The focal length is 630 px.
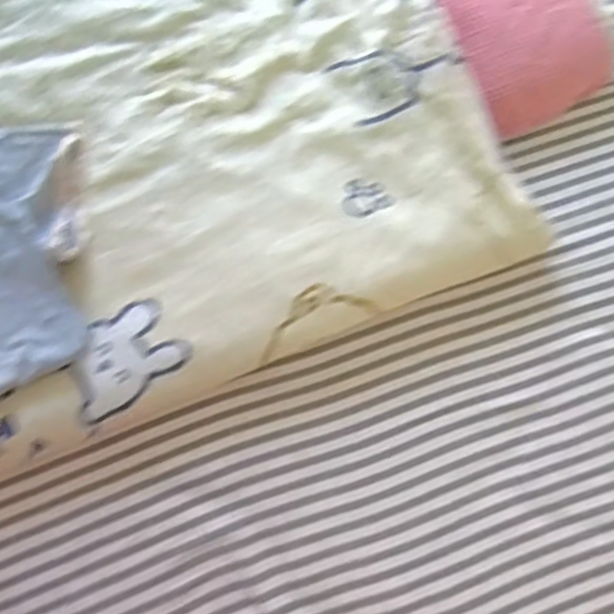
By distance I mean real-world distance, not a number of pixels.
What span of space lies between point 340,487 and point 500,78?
490 millimetres

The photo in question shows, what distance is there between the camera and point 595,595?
73.6 cm

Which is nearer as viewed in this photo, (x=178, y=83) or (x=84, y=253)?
(x=84, y=253)

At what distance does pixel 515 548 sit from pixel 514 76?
0.514 meters

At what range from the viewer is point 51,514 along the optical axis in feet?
1.956

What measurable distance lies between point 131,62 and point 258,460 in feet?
1.503

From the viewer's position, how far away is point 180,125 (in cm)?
67.6

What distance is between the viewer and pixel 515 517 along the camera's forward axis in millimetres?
730

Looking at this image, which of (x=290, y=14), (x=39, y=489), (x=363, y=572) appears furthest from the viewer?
(x=290, y=14)

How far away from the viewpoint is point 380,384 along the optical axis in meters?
0.707

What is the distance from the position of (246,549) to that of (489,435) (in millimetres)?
288

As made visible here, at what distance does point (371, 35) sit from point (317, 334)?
341mm

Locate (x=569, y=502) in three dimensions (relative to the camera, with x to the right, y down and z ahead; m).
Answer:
(0.258, 0.201, 0.749)

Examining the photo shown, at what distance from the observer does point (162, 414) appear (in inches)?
24.55

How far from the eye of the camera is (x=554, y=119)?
818mm

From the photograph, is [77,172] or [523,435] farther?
[523,435]

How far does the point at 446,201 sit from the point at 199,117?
276 mm

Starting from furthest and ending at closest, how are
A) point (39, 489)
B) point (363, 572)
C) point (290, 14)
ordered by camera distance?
point (290, 14), point (363, 572), point (39, 489)

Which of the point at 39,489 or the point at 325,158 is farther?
the point at 325,158

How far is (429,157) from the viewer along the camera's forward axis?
28.23 inches

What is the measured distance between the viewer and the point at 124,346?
23.62 inches

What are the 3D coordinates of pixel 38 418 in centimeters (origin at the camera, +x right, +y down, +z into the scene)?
(-25.8, 10.8, 56.9)

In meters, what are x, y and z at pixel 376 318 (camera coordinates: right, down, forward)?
(0.063, 0.011, 0.690)
